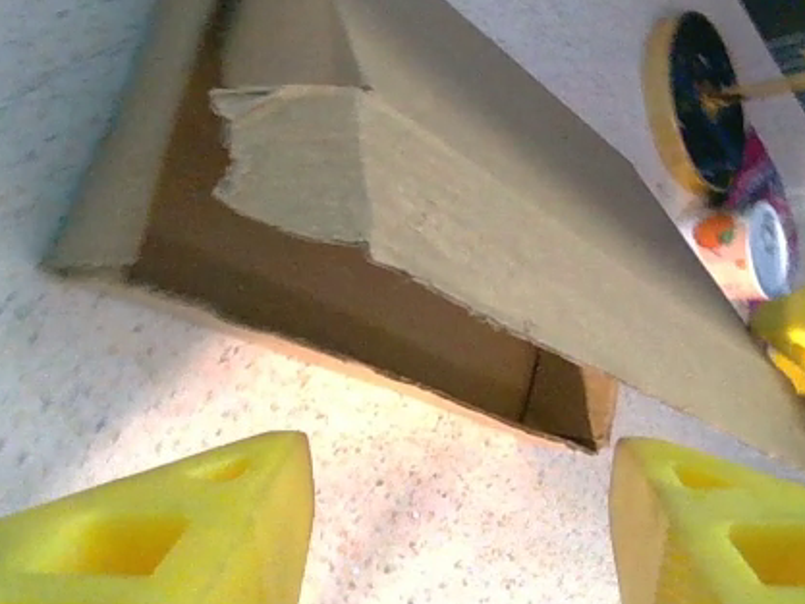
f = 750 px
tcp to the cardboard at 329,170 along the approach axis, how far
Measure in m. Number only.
0.071
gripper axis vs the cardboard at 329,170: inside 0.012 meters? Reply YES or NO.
NO
